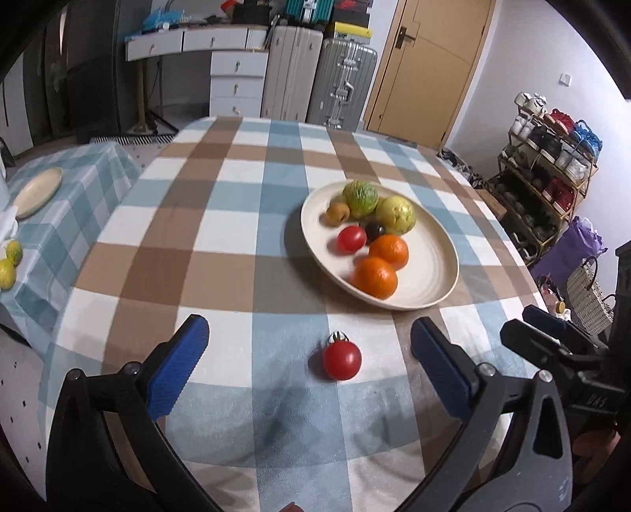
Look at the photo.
**Question:** Quick one: the point at x=251, y=214 nearer the lens than the tomato seen at x=341, y=359?
**Answer:** No.

**Question:** Could you estimate how far the plate seen at x=442, y=244 is from the camera, in inches?
**Answer:** 12.6 inches.

**Question:** Measure how far the point at x=486, y=204 and the plate seen at x=442, y=244 are from each other. In inches, please.
**Answer:** 59.7 inches.

